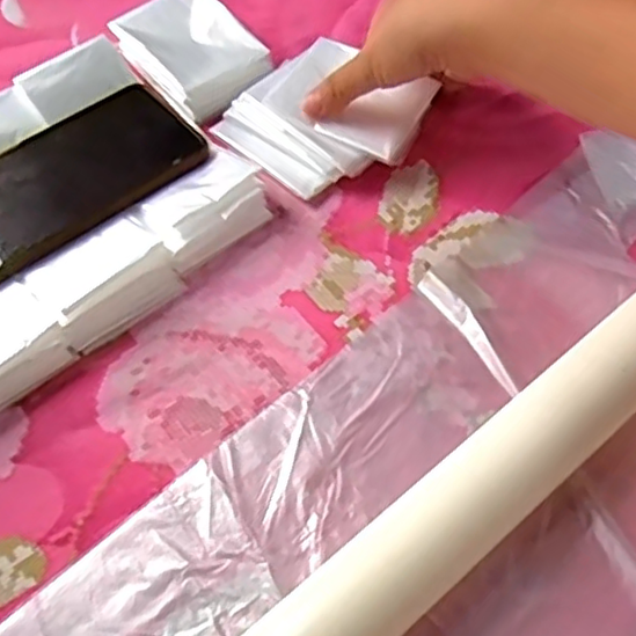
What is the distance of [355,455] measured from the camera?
1.123ft

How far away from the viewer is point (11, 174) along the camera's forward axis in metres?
0.414

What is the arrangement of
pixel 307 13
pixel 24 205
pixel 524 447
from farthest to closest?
pixel 307 13, pixel 24 205, pixel 524 447

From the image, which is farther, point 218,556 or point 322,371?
point 322,371

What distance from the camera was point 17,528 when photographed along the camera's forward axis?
33.0cm

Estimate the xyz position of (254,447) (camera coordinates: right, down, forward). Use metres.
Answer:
(-0.030, 0.061, 0.343)

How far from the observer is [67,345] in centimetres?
36.8

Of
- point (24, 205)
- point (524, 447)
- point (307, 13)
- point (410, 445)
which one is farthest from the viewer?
point (307, 13)

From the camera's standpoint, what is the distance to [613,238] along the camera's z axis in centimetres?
39.4

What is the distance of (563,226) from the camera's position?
399mm

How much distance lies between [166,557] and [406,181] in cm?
24.1

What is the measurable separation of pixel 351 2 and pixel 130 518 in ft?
1.243

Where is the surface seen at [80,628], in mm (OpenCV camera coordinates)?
(-100, 130, 307)

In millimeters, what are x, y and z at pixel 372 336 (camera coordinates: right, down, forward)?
(28, 10, 372)

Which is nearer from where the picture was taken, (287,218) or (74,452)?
(74,452)

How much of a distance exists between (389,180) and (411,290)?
0.075 m

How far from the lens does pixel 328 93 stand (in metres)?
0.404

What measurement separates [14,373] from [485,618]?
0.244 metres

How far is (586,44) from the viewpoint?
296 mm

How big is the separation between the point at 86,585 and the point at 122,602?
0.060 feet

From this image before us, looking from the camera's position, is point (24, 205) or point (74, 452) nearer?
point (74, 452)

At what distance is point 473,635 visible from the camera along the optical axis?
0.298 meters

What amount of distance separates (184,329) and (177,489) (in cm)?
8.5
